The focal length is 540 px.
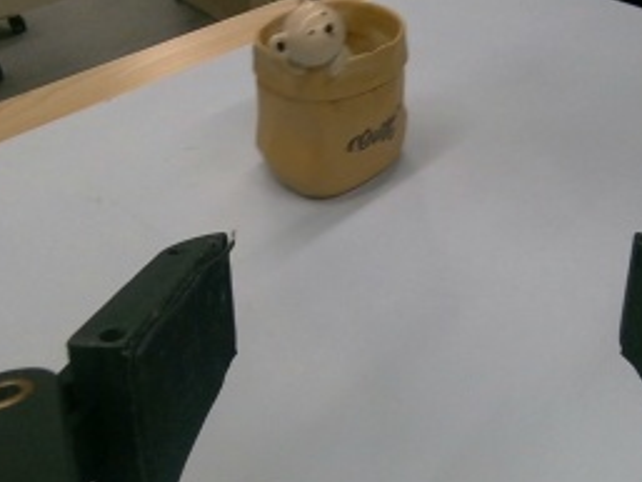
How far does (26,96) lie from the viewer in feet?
1.438

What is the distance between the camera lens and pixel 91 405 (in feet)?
0.228

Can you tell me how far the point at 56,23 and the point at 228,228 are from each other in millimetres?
2009

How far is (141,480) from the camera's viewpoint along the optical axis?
0.070 meters

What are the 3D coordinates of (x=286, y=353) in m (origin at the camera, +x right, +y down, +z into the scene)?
(-0.014, 0.047, 0.231)

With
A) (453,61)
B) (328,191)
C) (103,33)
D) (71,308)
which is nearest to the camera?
(71,308)

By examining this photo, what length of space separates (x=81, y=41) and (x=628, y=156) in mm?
1911

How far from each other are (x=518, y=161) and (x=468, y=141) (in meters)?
0.034

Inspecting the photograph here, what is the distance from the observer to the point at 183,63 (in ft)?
1.510

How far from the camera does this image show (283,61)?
24.5cm

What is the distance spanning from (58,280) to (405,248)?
16.9 cm

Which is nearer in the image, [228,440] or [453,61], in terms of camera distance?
[228,440]

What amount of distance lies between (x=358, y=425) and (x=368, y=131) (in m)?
0.143

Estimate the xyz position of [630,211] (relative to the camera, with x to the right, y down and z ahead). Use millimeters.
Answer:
(163, -16, 271)

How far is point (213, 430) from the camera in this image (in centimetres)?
21.1

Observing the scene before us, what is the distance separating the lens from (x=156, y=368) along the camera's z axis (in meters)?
0.072

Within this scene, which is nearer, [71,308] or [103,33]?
[71,308]

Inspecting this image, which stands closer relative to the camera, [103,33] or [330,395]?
[330,395]

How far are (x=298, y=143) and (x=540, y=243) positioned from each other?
131mm

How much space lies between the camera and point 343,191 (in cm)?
29.2

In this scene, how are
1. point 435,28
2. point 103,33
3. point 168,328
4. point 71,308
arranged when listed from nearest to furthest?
point 168,328 < point 71,308 < point 435,28 < point 103,33

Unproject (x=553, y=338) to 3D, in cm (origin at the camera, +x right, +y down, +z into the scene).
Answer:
(9.9, 4.2, 22.3)

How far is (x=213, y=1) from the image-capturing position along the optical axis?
6.137 feet
